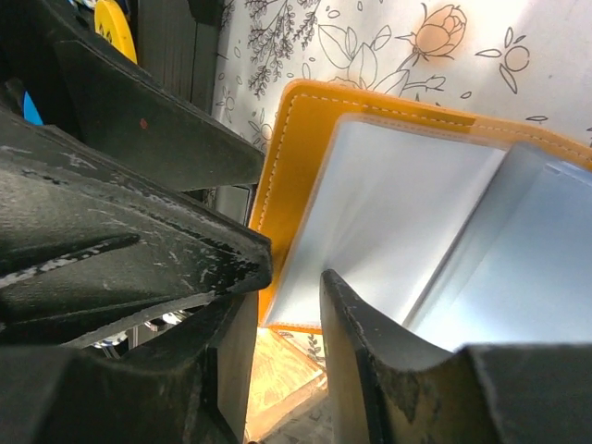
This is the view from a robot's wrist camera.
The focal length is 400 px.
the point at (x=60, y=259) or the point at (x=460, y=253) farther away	the point at (x=460, y=253)
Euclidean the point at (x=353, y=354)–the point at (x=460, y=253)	9.8 cm
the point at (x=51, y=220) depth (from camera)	8.8 cm
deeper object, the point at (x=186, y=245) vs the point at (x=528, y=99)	the point at (x=528, y=99)
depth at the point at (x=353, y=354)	7.0 cm
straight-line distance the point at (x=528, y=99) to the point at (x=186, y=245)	11.7 cm
